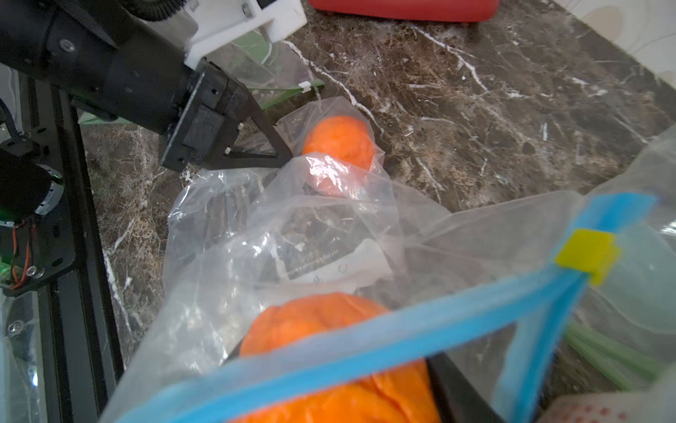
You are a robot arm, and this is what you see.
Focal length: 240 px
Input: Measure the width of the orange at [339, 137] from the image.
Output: 0.042 m
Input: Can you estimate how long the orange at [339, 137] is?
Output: 0.064 m
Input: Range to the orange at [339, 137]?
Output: 0.221 m
